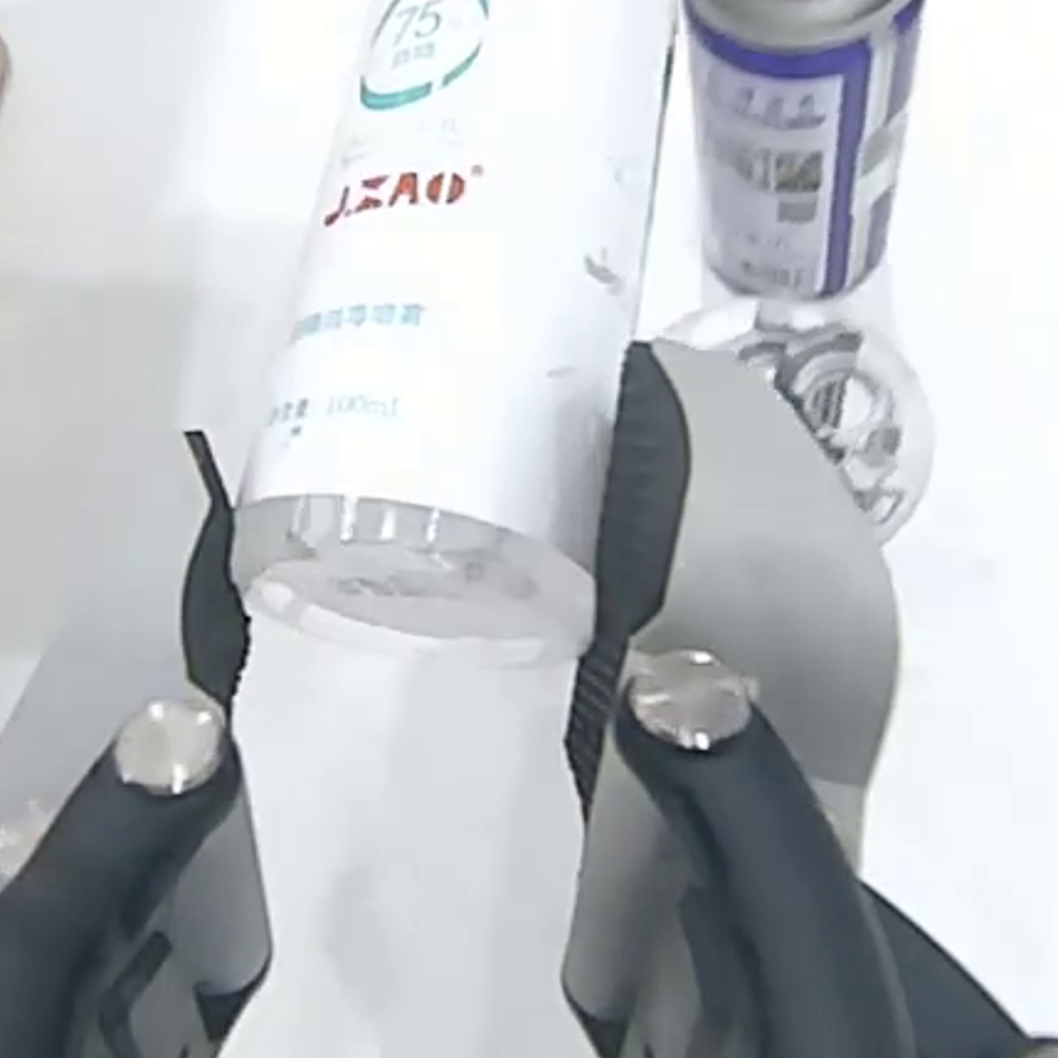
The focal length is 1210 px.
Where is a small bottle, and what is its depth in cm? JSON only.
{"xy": [427, 467], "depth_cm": 10.8}
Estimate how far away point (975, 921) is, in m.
0.230
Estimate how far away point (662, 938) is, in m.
0.081
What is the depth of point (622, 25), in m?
0.131
